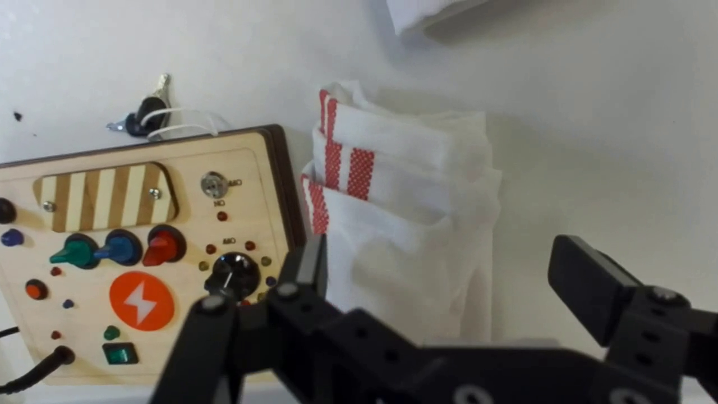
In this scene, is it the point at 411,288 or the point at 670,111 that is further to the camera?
the point at 670,111

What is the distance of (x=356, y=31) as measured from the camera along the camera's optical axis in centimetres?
20.9

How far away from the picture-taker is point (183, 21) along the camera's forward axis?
220 mm

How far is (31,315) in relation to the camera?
0.261 metres

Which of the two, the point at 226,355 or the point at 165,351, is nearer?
the point at 226,355

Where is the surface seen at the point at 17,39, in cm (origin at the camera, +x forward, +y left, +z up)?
(23.7, 19.6, 9.4)

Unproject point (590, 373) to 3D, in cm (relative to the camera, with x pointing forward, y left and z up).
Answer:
(8.7, -4.9, -3.6)

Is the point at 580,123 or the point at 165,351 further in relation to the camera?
the point at 165,351

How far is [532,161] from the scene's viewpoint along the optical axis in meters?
0.216

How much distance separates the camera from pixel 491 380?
83 millimetres

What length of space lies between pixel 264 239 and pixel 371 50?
11.4 centimetres

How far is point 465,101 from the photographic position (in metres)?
0.211

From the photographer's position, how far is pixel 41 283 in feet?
0.824

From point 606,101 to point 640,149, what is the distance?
0.100 feet

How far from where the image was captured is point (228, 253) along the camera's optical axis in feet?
0.743

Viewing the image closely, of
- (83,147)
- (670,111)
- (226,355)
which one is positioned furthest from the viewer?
(83,147)

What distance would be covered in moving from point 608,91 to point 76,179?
0.910 feet

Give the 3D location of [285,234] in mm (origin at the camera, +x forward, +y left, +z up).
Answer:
(221, 39, -17)

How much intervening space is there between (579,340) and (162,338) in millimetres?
249

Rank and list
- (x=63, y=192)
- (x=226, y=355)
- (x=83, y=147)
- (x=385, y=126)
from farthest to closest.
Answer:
(x=83, y=147) → (x=63, y=192) → (x=385, y=126) → (x=226, y=355)

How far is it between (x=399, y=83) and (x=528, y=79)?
64mm

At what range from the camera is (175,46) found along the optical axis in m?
0.225

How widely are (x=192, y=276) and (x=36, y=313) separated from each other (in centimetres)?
11.5
